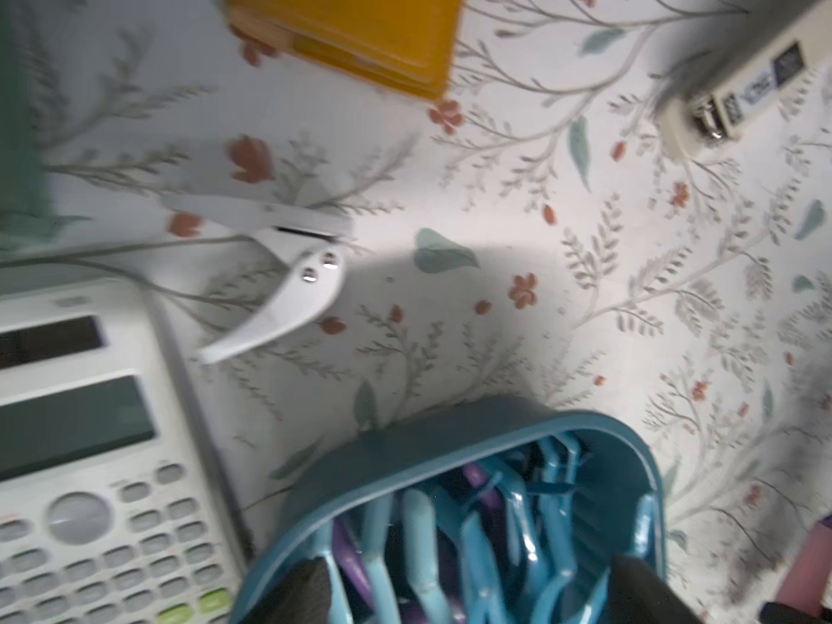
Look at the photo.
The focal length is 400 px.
Right or left: which way to slide the gripper toward the white calculator? Left
Quick check: fingertips to the white calculator, along the approach axis, how far, in centimeters? A rough figure will do. 4 centimeters
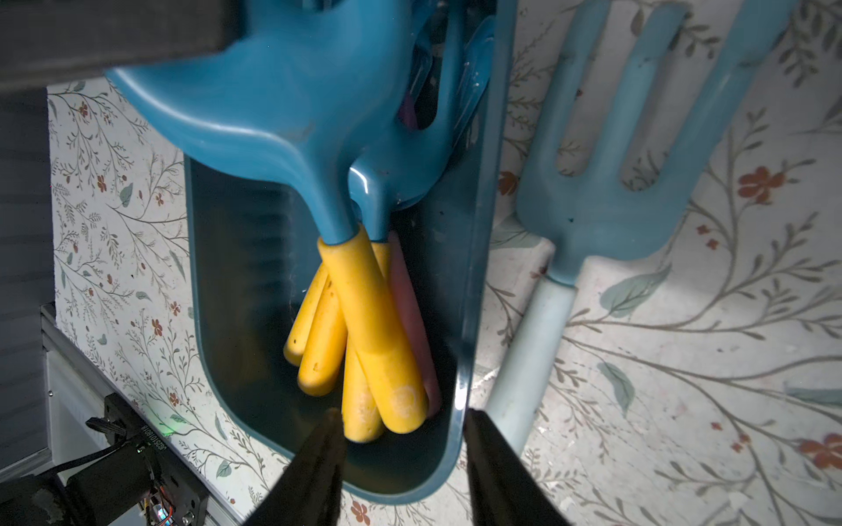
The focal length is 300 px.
Quick check: fingertips to the pink handle near [399, 275], along the approach axis, how far, in centimeters? A rough figure will do. 7 centimeters
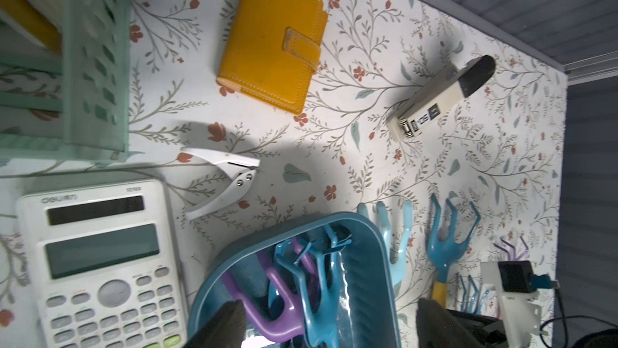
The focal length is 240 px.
Quick check: fingertips to the yellow wallet, along the approach axis, how far, in centimeters? A rough figure will do. 17 centimeters
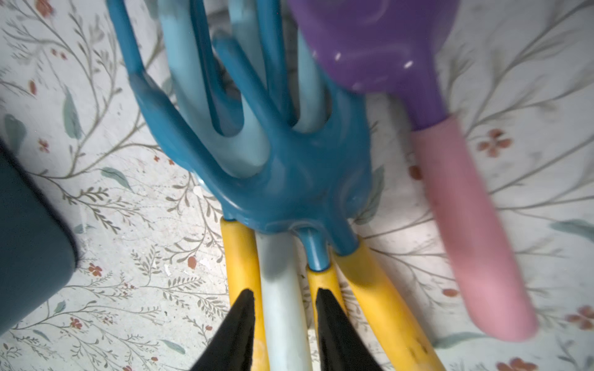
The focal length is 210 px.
Quick check: fingertips to the pink handle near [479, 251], along the approach axis, how far, in centimeters? A rough figure will do. 1 centimeter
